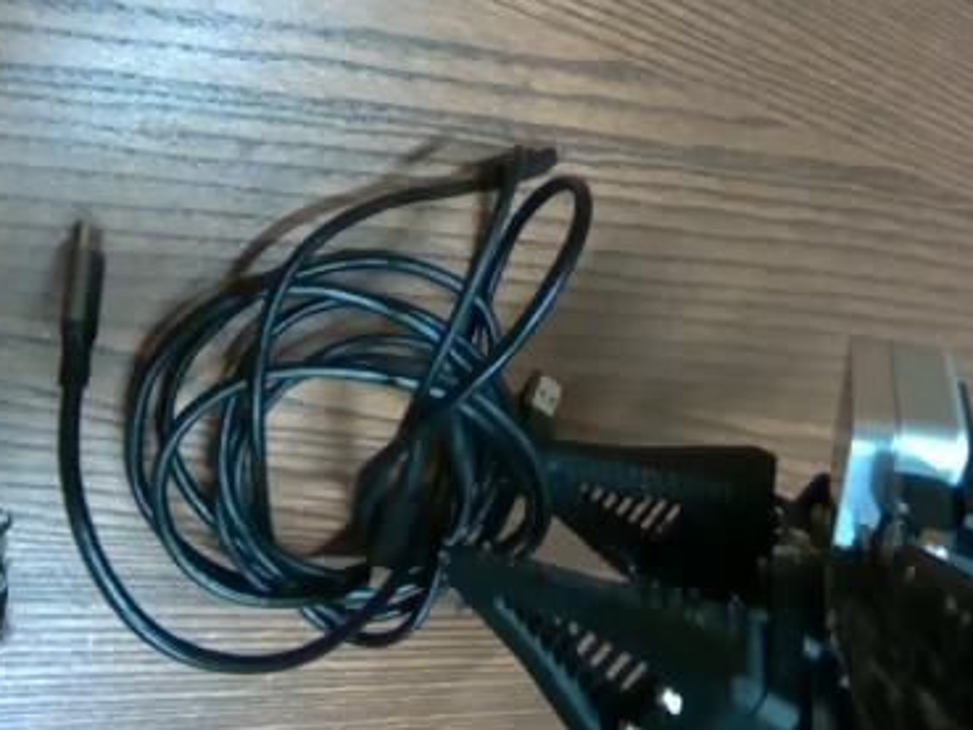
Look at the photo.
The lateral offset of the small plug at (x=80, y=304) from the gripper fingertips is 9 cm to the left.
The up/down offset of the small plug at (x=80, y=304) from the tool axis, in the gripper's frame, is 4 cm down.
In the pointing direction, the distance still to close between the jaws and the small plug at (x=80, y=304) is 13 cm.
